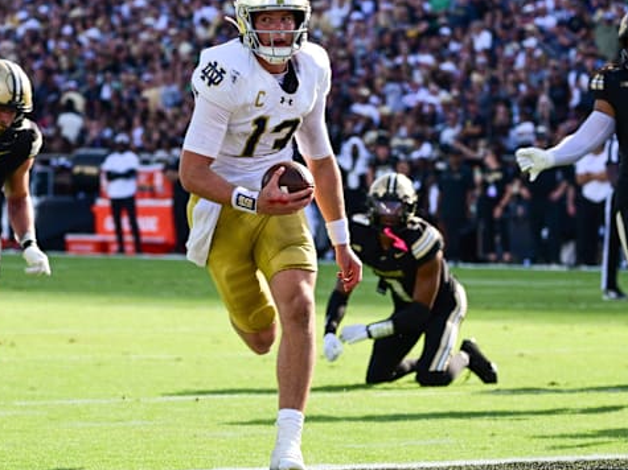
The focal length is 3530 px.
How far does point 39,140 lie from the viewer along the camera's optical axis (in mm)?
16648

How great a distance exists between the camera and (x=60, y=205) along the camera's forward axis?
50227 mm

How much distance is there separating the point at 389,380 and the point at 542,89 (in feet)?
87.1

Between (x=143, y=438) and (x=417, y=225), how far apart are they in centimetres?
483

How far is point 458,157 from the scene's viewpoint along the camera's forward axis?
44.4 m

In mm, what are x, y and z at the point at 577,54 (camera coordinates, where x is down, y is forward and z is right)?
(-2392, 46740, 3487)

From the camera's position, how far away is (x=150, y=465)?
1273 cm

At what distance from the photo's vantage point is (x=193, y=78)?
41.1ft

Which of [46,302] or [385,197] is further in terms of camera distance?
[46,302]

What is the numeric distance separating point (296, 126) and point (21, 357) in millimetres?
8923

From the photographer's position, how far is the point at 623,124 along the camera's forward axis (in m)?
16.9

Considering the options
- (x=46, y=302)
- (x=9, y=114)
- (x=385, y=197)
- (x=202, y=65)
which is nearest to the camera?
(x=202, y=65)

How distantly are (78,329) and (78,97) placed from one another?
31.1 meters

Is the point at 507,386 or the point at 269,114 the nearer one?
the point at 269,114

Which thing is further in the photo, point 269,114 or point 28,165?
point 28,165

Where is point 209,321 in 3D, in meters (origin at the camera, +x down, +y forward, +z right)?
(0.67, 27.23, -0.81)

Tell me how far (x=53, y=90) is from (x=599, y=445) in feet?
150

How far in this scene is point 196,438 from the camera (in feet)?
46.9

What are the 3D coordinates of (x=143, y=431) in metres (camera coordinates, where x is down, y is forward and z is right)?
(0.82, 14.79, -0.72)

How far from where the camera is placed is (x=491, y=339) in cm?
2429

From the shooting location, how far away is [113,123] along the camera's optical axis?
5514cm

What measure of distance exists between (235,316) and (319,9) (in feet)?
141

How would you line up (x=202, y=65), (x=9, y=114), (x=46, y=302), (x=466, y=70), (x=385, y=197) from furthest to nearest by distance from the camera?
(x=466, y=70) → (x=46, y=302) → (x=385, y=197) → (x=9, y=114) → (x=202, y=65)
